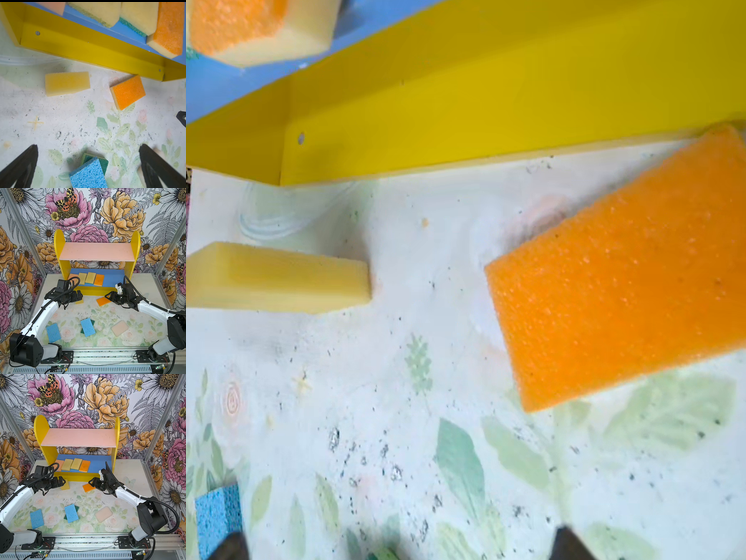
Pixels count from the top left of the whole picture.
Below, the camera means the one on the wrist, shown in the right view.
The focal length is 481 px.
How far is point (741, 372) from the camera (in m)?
0.176
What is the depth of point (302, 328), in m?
0.406
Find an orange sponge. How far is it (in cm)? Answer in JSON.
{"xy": [662, 266], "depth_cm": 18.0}
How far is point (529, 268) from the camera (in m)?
0.224
